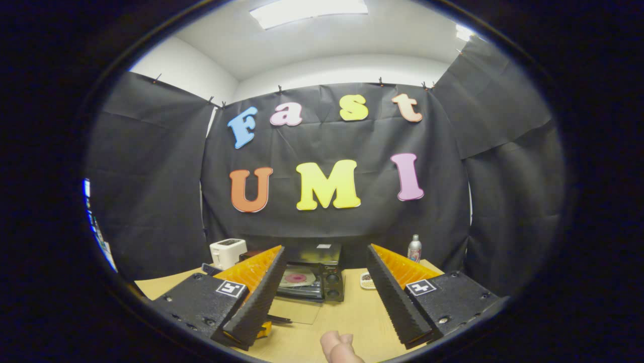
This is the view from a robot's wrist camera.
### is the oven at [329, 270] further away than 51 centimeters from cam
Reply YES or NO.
NO

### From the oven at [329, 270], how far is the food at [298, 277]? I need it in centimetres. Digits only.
23.0

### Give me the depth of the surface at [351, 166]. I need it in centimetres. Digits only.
90.8

